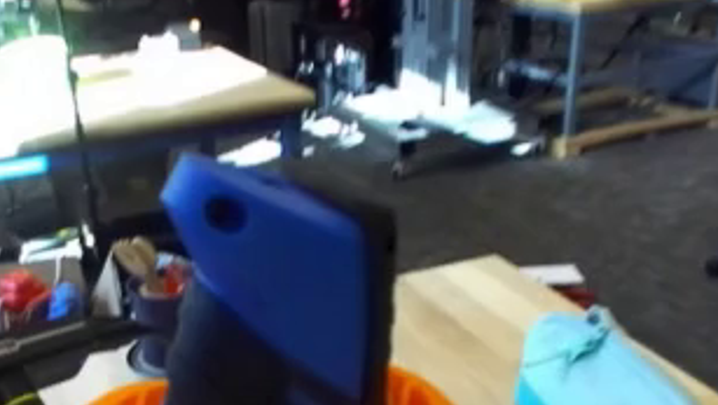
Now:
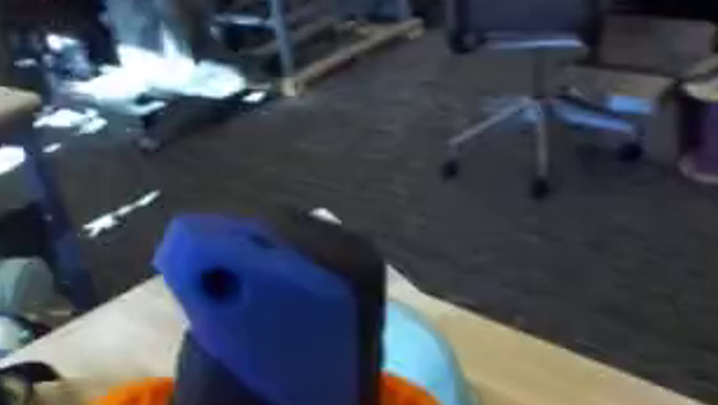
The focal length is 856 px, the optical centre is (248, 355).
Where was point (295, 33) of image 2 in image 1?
[585, 96]
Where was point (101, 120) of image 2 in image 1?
[360, 137]
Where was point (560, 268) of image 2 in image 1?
out of view
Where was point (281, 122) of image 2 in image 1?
[542, 180]
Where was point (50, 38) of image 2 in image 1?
[337, 50]
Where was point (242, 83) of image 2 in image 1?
[513, 132]
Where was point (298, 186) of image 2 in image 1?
[541, 243]
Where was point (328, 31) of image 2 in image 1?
[621, 101]
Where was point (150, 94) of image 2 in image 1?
[416, 123]
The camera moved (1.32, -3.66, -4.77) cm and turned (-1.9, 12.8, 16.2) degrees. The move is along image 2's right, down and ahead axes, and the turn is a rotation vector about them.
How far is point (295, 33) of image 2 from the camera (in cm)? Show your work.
Match in image 1: (585, 96)
Lens distortion: small
Without the rotation = (585, 96) rotated by (1.9, -12.8, -16.2) degrees = (300, 24)
Disparity in y = 24 - 33 = -9 px, too small to triangulate
Depth ≈ 480.5 cm
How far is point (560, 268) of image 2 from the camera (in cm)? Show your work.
Match in image 1: out of view, so can't triangulate
Depth ≈ 258.1 cm
